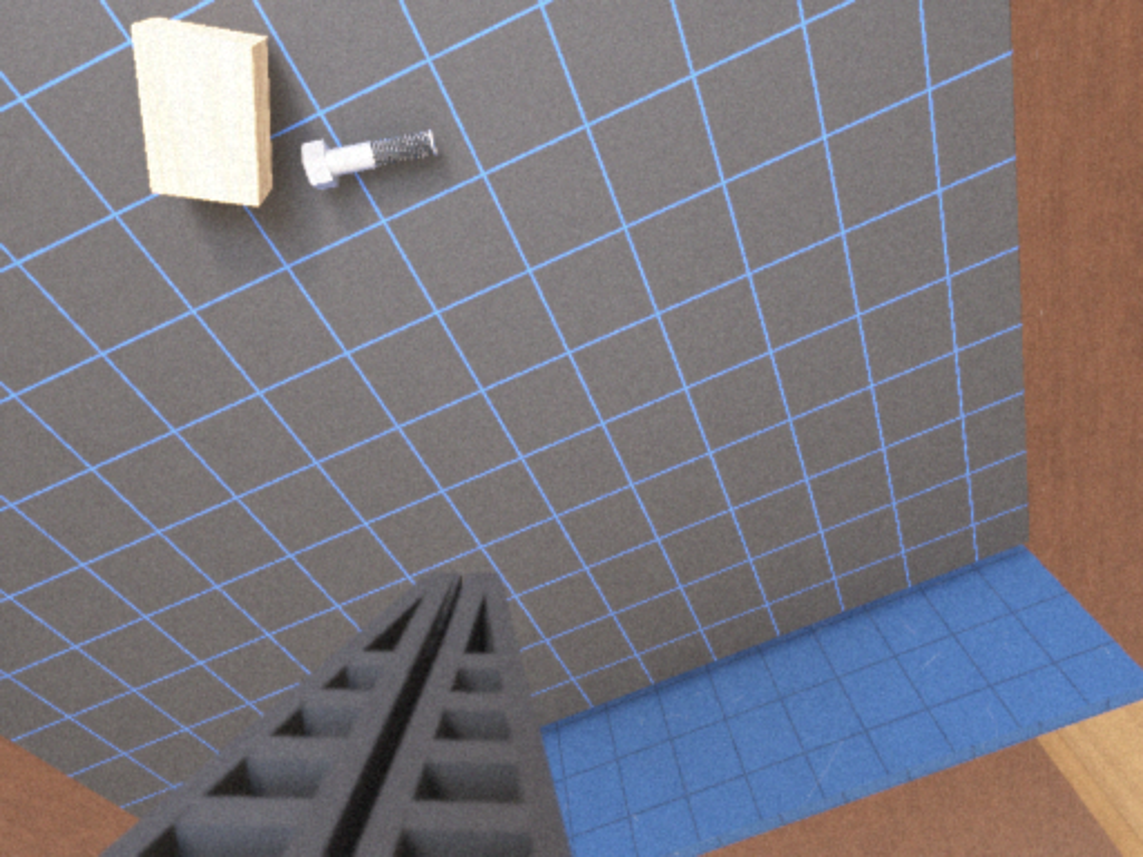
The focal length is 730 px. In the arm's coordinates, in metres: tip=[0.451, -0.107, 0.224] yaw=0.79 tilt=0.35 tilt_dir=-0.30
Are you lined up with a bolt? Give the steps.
Bolt: at (360, 157)
Spot straight below the gripper: (451, 148)
Gap right in the image ≈ -0.042 m
Gap up in the image ≈ 0.001 m
Image right, in the arm's axes = (cos(yaw), sin(yaw)) = (cos(0.79), sin(0.79)) = (0.704, 0.710)
Image up, in the arm's axes = (-sin(yaw), cos(yaw)) = (-0.710, 0.704)
Move = gap right × image right + gap up × image up = -0.042 × (0.704, 0.710) + 0.001 × (-0.710, 0.704) = (-0.030, -0.029) m
New position = tip + move = (0.451, -0.107) + (-0.030, -0.029) = (0.421, -0.136) m
Length of the move = √((-0.030)² + (-0.029)²) = 0.042 m
Lined up (within 0.02 m)? 0.042 ≥ 0.02, so no
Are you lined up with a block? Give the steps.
Block: at (204, 110)
Spot straight below the gripper: (451, 148)
Gap right in the image ≈ -0.100 m
Gap up in the image ≈ 0.027 m
Image right, in the arm's axes = (cos(yaw), sin(yaw)) = (cos(0.79), sin(0.79)) = (0.704, 0.710)
Image up, in the arm's axes = (-sin(yaw), cos(yaw)) = (-0.710, 0.704)
Move = gap right × image right + gap up × image up = -0.100 × (0.704, 0.710) + 0.027 × (-0.710, 0.704) = (-0.090, -0.052) m
New position = tip + move = (0.451, -0.107) + (-0.090, -0.052) = (0.361, -0.159) m
Length of the move = √((-0.090)² + (-0.052)²) = 0.104 m
Lined up (within 0.02 m)? 0.104 ≥ 0.02, so no
